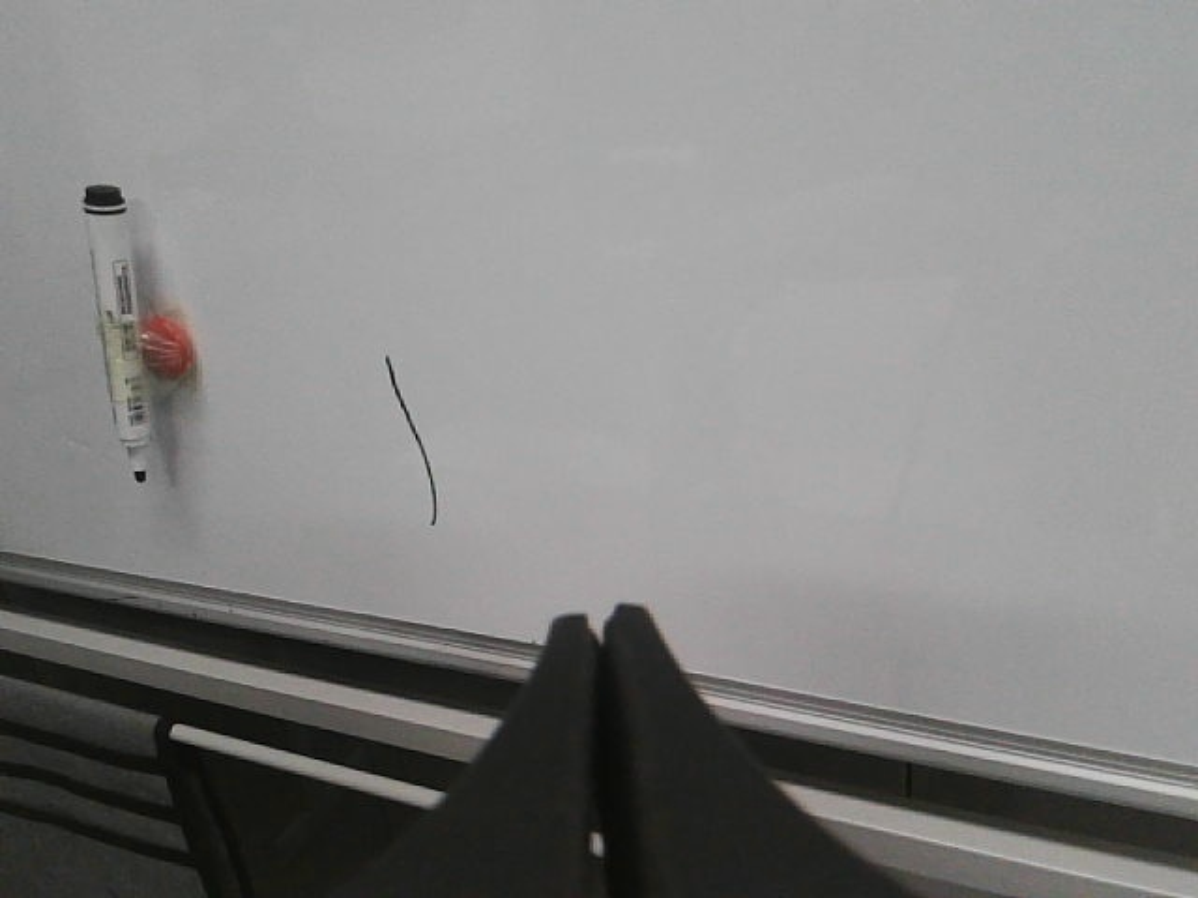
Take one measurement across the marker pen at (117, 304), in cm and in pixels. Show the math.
Physical size ≈ 13.7 cm
Opposite edges: (102, 186), (140, 481)
Apparent size = √((140 - 102)² + (481 - 186)²) = 297 px
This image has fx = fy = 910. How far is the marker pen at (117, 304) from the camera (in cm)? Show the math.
Distance from the camera = focal length · physical size / apparent size = 910 · 13.7 / 297 = 42.0 cm
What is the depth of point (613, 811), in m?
0.092
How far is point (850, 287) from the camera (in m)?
0.293
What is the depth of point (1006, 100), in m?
0.258
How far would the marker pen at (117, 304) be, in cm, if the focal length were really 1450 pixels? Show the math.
Distance from the camera = focal length · physical size / apparent size = 1450 · 13.7 / 297 = 66.9 cm
